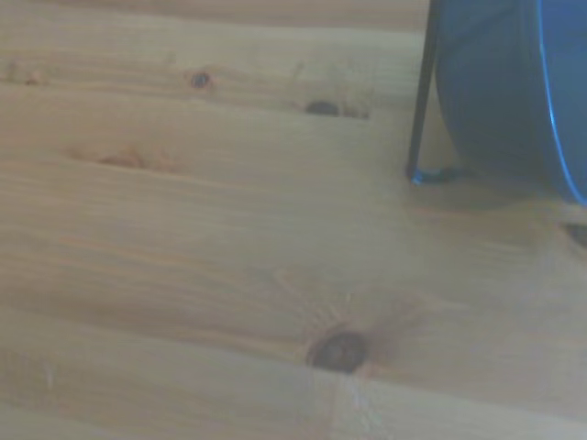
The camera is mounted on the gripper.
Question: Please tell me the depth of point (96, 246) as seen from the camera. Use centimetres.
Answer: 32.2cm.

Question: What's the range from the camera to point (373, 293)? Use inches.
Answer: Somewhere near 11.4in.

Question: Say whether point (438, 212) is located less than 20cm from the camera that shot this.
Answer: No.

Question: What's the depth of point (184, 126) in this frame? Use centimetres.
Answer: I'd say 33.9cm.

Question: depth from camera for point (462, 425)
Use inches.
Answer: Somewhere near 10.4in.

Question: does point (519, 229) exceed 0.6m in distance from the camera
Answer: No.

